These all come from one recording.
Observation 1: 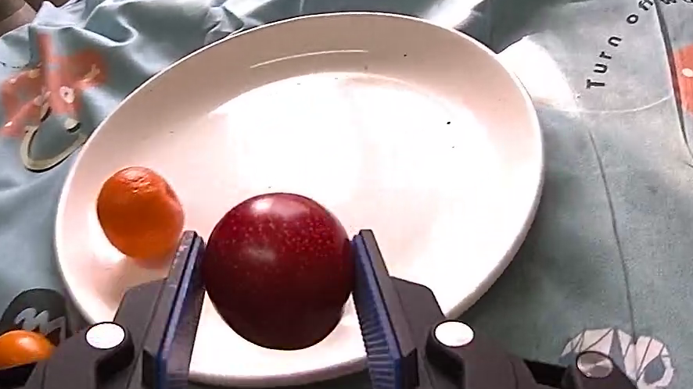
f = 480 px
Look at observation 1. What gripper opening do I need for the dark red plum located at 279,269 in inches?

1.5 in

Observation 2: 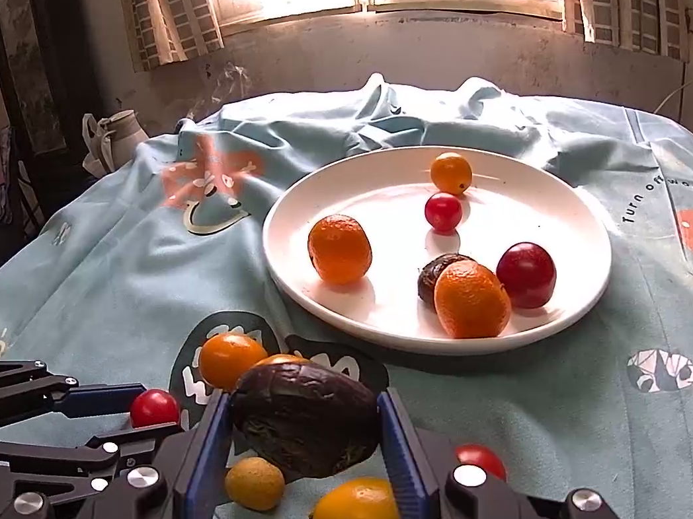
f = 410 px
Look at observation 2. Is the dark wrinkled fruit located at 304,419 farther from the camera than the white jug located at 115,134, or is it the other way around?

the white jug

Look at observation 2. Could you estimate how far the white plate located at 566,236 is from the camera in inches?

10.5 in

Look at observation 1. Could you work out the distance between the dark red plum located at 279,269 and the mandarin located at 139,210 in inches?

5.0 in

